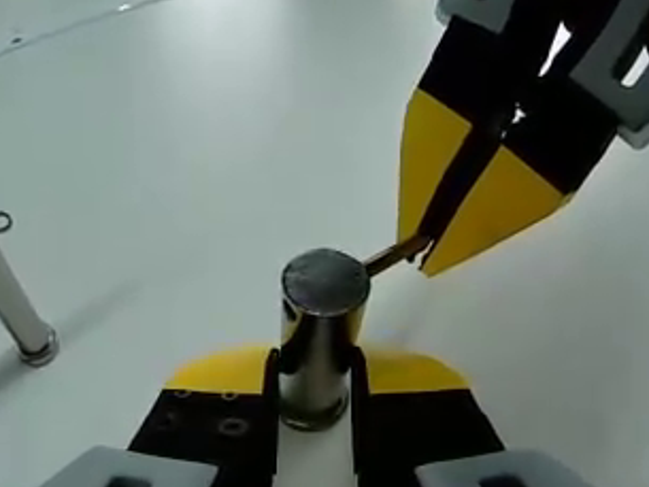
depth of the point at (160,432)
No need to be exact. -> approx. 8cm
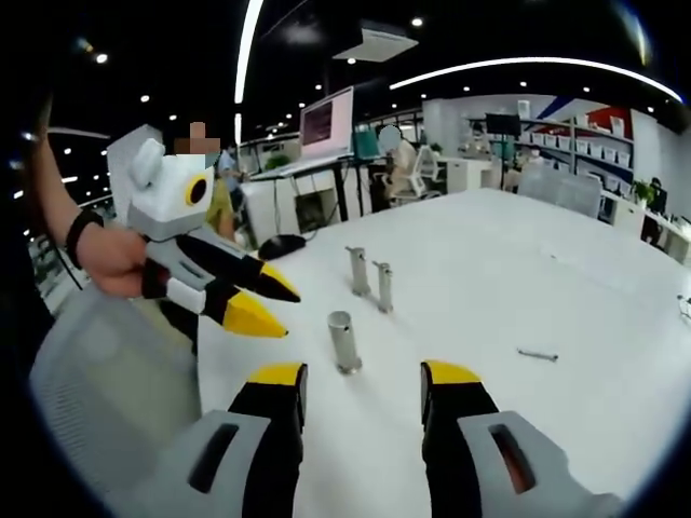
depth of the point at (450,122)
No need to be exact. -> approx. 428cm
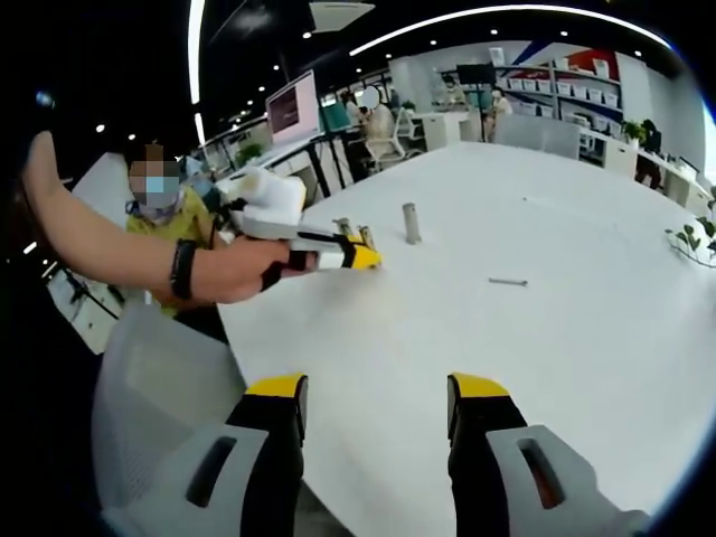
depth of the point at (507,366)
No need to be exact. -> approx. 19cm
